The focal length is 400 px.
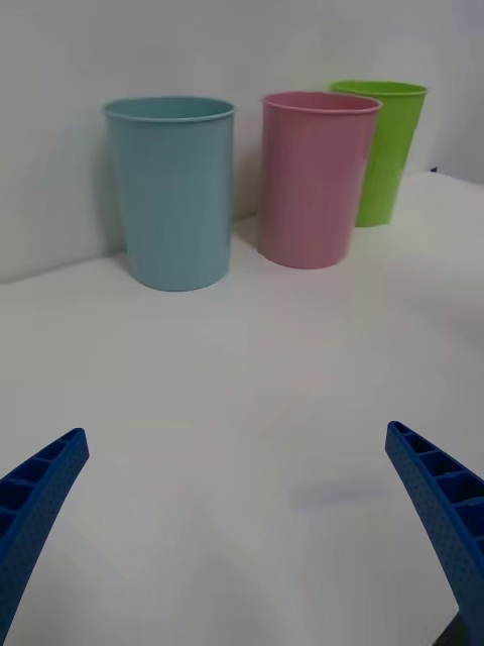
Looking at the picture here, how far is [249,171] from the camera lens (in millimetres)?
722

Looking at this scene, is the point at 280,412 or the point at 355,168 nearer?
the point at 280,412

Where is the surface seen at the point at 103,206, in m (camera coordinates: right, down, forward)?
(-0.210, -0.181, 0.603)

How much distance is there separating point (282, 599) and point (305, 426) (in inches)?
5.76

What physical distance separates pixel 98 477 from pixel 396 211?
29.37 inches

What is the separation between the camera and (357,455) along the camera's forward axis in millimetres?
348

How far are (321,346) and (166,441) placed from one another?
0.691 feet

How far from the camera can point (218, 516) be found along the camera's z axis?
11.91 inches

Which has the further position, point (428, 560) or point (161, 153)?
point (161, 153)

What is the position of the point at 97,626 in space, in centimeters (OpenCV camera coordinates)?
(-9.0, 18.9, 24.6)

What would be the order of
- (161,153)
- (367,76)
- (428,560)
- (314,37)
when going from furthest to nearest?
(367,76)
(314,37)
(161,153)
(428,560)

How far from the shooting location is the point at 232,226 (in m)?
0.739

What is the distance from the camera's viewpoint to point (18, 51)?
0.450 m

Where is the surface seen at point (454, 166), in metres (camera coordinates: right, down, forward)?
(0.602, -0.448, 1.106)

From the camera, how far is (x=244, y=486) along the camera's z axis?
32.4 centimetres

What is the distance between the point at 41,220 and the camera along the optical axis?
563mm

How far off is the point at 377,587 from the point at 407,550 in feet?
0.121

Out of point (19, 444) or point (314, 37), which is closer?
point (19, 444)

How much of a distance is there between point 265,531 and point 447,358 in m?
0.290

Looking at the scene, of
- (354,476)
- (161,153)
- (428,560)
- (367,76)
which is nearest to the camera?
(428,560)

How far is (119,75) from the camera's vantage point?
520mm

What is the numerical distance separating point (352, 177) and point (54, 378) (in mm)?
456

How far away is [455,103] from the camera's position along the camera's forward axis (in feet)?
3.149
